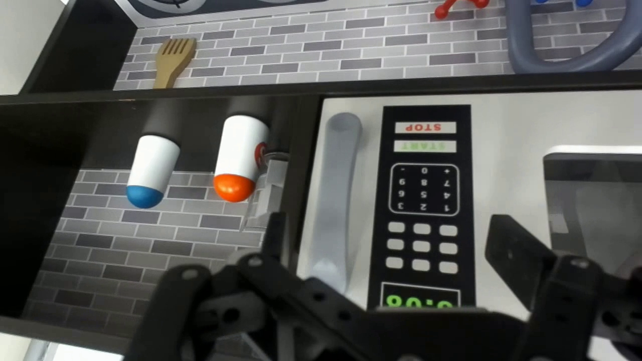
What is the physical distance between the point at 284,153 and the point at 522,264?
0.203 meters

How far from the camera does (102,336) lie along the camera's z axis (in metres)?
0.195

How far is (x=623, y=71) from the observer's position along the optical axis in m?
0.186

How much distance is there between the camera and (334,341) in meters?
0.079

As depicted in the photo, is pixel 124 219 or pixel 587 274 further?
pixel 124 219

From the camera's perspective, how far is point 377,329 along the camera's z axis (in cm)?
7.9

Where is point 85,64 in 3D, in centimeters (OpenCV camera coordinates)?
(-26.6, -13.3, 41.6)

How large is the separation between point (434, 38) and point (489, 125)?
21.1 cm

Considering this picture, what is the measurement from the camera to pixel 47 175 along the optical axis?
0.376 m

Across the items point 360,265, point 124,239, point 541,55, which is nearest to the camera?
point 360,265

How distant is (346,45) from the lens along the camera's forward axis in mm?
392

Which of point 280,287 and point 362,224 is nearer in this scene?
point 280,287

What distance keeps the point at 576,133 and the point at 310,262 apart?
0.146 meters

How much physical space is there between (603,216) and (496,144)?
159mm

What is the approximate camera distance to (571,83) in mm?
190

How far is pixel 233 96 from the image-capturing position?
239 millimetres

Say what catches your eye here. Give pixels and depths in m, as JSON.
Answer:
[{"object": "orange cap", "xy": [234, 188], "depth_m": 0.244}, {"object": "blue cap", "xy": [144, 196], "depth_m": 0.293}, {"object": "dark divider", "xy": [301, 191], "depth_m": 0.204}]

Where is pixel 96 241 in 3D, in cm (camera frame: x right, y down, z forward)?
(-22.6, 6.0, 37.0)
